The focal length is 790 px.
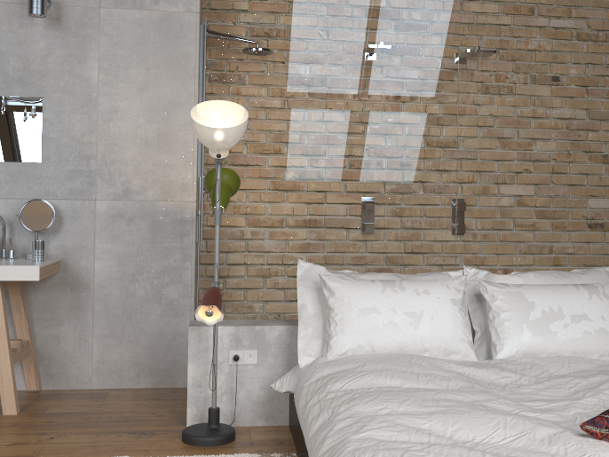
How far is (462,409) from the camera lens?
2.71 metres

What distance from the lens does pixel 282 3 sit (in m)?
4.10

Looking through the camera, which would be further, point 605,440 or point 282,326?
point 282,326

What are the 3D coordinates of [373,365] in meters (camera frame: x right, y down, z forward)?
(0.29, 0.58, 3.36)

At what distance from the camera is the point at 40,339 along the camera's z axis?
15.3ft

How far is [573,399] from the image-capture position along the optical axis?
2.97 meters

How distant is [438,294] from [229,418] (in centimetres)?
120

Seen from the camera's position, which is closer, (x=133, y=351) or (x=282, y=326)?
(x=282, y=326)

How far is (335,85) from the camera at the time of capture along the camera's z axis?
4143mm

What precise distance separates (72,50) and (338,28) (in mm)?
1607

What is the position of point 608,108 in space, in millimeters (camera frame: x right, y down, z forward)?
(1700, -669, 4309)

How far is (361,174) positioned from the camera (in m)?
4.18

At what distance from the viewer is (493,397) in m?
2.95

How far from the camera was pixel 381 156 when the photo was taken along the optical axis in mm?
4185

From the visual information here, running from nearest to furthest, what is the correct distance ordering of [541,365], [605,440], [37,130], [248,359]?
[605,440], [541,365], [248,359], [37,130]

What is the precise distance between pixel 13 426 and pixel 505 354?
2.39 m

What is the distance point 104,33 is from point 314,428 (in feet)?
9.18

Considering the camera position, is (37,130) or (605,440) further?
(37,130)

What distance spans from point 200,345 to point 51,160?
1.54 m

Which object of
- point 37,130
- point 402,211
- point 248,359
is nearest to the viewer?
point 248,359

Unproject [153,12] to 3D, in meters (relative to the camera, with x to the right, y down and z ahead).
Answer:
(-0.90, -1.28, 4.65)

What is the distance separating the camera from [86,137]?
15.2 ft

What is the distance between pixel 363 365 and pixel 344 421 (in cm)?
65
